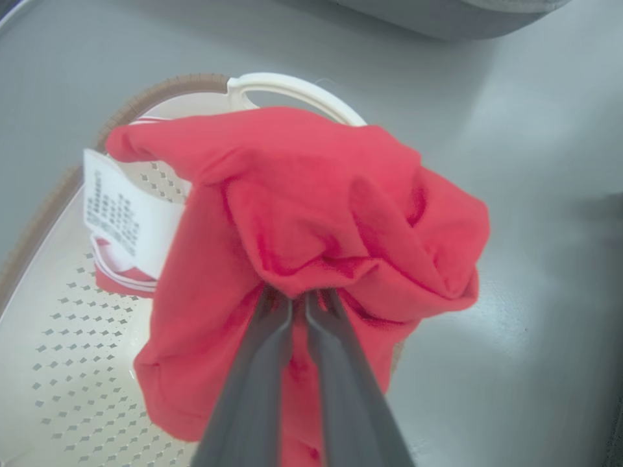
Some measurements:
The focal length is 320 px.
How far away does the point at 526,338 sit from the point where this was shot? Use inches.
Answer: 12.4 inches
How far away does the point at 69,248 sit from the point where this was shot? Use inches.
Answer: 9.3 inches
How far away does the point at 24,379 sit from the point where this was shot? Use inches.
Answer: 8.7 inches
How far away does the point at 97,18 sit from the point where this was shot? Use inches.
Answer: 16.9 inches
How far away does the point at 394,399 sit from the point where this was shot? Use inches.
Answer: 13.0 inches
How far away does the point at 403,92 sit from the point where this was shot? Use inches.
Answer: 17.2 inches
